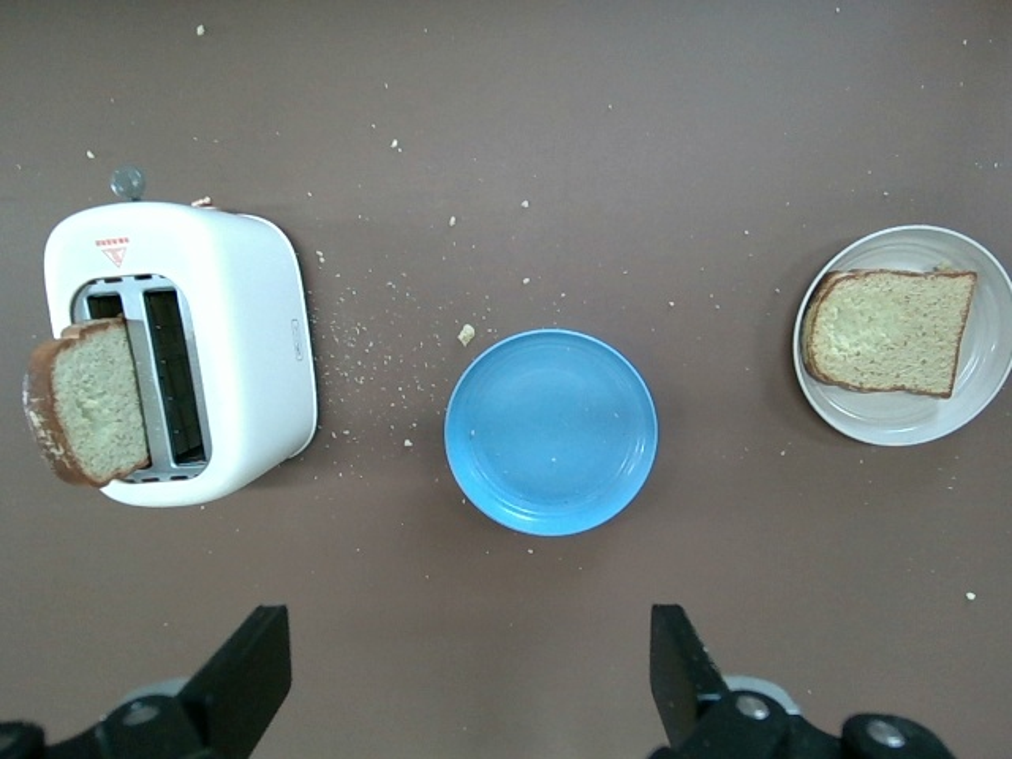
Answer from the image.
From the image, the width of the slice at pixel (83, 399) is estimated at 7 cm.
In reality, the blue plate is 20 cm wide.
